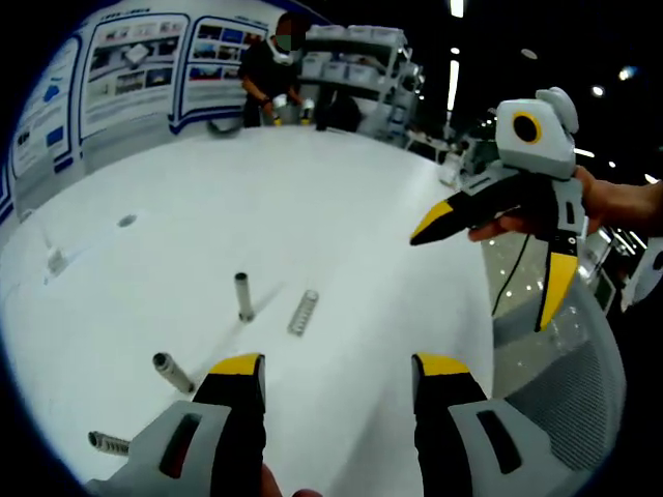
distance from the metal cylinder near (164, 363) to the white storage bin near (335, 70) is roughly 2734 millimetres
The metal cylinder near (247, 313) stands 57 millimetres high.
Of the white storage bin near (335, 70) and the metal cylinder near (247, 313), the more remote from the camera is the white storage bin.
